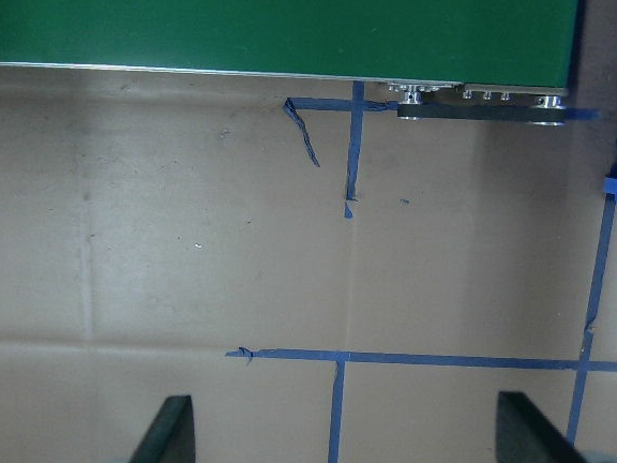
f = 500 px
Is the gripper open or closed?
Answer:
Open
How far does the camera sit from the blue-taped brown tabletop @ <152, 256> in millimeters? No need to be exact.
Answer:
The blue-taped brown tabletop @ <152, 256> sits about 472 millimeters away.
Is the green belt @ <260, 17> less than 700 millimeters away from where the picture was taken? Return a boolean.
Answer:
True
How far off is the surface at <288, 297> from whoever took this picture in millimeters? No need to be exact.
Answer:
About 480 millimeters from the camera.
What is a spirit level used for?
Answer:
It is used to check whether a surface is perfectly horizontal or vertical.
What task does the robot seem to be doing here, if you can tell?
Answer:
Unclear, possibly working near a conveyor
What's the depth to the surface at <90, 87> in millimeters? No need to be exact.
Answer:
Somewhere near 440 millimeters.
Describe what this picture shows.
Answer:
A brown surface marked with strips of blue tape is seen from above, with a green conveyor-like belt along the top and two dark gripper fingers at the bottom.
